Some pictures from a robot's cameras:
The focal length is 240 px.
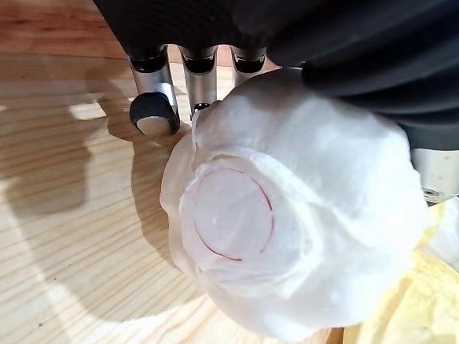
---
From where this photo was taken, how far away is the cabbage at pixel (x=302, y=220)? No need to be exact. About 65 mm from the camera.
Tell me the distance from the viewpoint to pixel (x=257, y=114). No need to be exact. I'd estimate 71 mm.
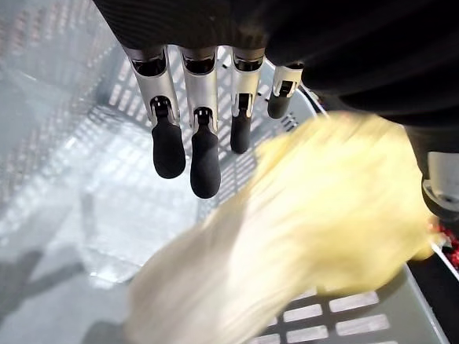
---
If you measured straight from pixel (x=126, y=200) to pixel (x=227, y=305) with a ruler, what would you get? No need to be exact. Somewhere around 209 mm.
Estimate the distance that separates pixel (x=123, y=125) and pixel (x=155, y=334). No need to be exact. 296 mm or so.
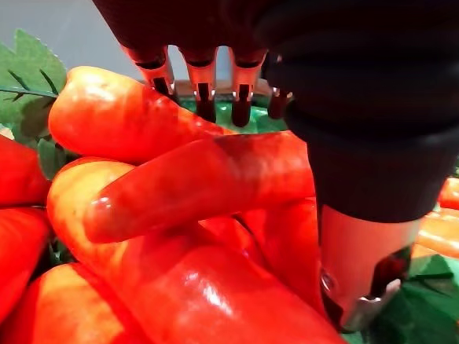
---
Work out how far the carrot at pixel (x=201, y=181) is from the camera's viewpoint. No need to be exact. Looks like 78 mm.
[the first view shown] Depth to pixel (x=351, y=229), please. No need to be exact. 63 mm from the camera.
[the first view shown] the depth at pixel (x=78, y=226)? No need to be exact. 110 mm, roughly.
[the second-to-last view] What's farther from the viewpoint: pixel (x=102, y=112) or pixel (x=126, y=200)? The more distant is pixel (x=102, y=112).
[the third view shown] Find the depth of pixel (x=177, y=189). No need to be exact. Roughly 76 mm from the viewpoint.
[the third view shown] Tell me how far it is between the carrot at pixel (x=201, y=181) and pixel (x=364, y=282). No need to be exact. I get 60 mm.
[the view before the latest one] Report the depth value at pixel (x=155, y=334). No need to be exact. Around 159 mm.
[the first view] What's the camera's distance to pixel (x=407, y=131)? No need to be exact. I'd say 67 mm.
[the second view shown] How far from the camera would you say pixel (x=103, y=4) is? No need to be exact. The camera is 75 mm from pixel (x=103, y=4).
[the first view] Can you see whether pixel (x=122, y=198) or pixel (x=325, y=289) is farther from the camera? Pixel (x=122, y=198) sits farther back.
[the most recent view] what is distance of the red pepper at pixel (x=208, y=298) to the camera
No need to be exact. Looks like 63 mm.
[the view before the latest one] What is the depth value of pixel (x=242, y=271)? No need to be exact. Around 155 mm.
